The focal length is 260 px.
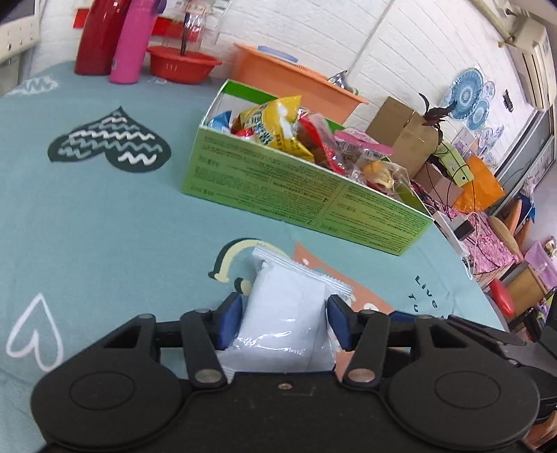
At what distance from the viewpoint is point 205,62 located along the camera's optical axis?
41.9cm

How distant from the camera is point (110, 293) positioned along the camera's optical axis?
13.3cm

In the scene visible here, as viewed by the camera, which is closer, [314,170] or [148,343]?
[148,343]

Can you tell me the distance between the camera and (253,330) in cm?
13.1

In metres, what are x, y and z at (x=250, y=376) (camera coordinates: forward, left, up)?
(0.060, 0.009, -0.035)

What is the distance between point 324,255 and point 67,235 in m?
0.227

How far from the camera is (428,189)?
95.4 centimetres

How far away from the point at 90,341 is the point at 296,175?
0.199 metres

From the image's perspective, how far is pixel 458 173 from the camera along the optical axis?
90.9 centimetres

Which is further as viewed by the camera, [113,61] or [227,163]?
[113,61]

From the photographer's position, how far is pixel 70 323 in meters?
0.106

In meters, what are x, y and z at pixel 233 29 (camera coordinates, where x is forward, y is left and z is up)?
(0.500, 0.137, 0.544)

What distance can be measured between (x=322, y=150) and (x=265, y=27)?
0.556 m

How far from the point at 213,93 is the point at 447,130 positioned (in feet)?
3.848

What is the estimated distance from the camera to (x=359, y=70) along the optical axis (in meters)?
0.707

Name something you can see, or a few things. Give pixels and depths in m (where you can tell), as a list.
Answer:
- red basin (183, 66): 0.412 m
- green box (299, 188): 0.229 m
- red flask (96, 38)
- orange tub (279, 75): 0.429 m
- pink bottle (131, 42): 0.297 m
- white snack packet (285, 307): 0.144 m

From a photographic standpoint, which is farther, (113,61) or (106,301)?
(113,61)

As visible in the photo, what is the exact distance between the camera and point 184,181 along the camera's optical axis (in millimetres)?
214
